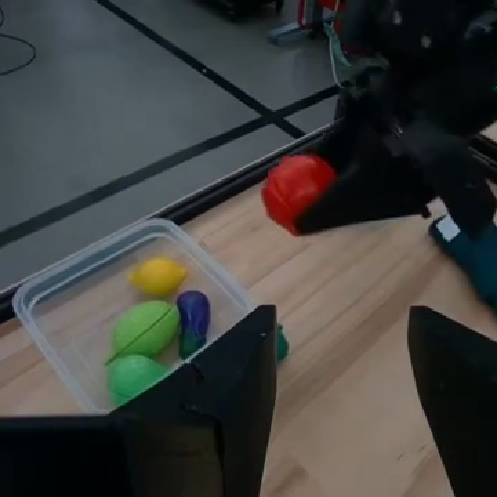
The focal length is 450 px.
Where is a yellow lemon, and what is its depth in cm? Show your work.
Position in the image: (158, 275)
Endpoints: (142, 292), (173, 261)
Size in the image = √((173 − 142)² + (292 − 261)²) = 44 px
Actual size ≈ 4.6 cm
Depth = focal length × actual size ÷ size in the image = 450 × 4.6 ÷ 44 = 47.0 cm
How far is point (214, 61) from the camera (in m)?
2.71
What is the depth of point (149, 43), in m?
2.74
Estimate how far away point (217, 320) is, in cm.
48.7
